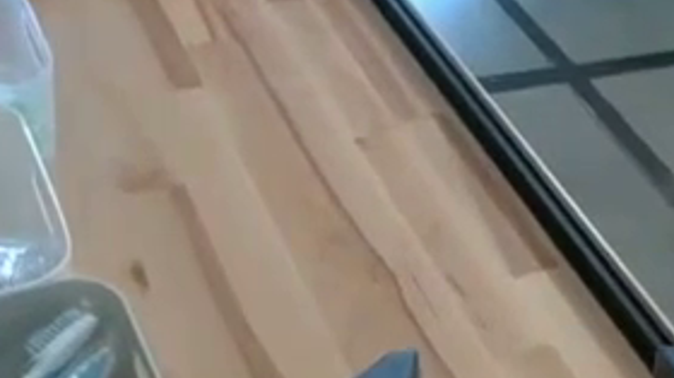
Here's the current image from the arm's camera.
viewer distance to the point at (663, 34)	245.7 cm
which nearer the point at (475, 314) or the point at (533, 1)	the point at (475, 314)
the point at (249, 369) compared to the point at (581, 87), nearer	the point at (249, 369)
